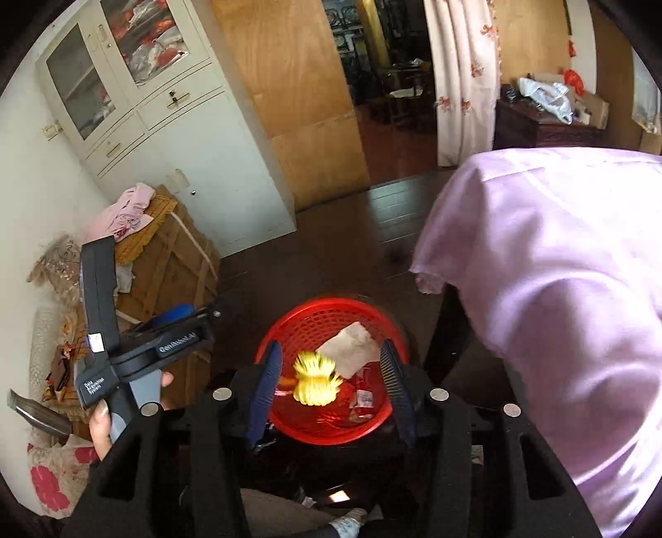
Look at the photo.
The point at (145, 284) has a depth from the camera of 72.8 centimeters.
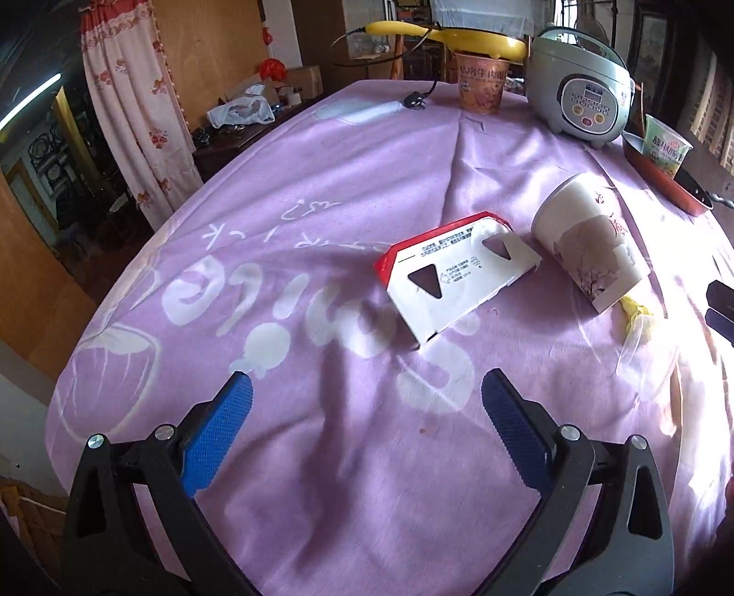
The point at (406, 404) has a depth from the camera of 13.9 centimeters.
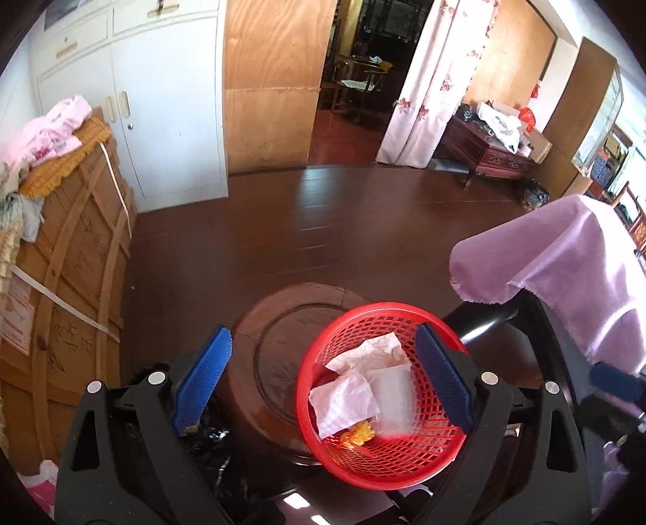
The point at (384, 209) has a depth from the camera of 134.0 centimeters.
